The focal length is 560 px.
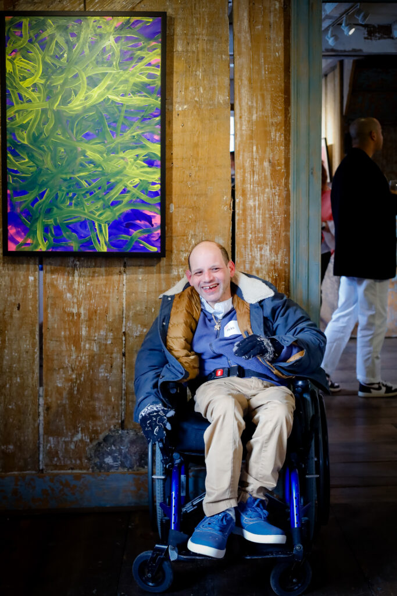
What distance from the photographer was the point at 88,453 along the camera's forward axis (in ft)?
7.85

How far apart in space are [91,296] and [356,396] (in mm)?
2352

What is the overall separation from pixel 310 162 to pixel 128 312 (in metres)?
0.98

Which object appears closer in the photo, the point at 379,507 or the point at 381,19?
the point at 379,507

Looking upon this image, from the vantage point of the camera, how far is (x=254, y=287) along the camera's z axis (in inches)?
82.2

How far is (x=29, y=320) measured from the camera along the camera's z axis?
234 centimetres

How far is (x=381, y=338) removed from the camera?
3787mm

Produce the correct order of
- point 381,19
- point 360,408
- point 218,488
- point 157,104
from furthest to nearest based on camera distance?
1. point 381,19
2. point 360,408
3. point 157,104
4. point 218,488

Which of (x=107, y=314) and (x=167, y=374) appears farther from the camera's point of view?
(x=107, y=314)

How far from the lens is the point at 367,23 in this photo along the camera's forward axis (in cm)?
469

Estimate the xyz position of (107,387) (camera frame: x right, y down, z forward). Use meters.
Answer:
(-0.39, 0.38, 2.38)

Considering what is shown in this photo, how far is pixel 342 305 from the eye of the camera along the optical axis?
12.6 feet

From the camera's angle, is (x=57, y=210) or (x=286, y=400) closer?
(x=286, y=400)

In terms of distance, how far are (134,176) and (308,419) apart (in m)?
1.17

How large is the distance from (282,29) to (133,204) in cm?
94

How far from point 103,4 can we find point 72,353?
1.42 m

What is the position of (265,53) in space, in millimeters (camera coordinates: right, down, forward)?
(272, -996, 2271)

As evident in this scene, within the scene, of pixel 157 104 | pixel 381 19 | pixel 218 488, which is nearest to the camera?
pixel 218 488

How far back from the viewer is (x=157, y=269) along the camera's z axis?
234 centimetres

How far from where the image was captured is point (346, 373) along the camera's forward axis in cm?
457

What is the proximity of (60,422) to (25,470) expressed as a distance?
259mm

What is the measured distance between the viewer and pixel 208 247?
2.04 meters

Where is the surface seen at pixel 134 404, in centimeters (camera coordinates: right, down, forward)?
(-27, 45, 238)
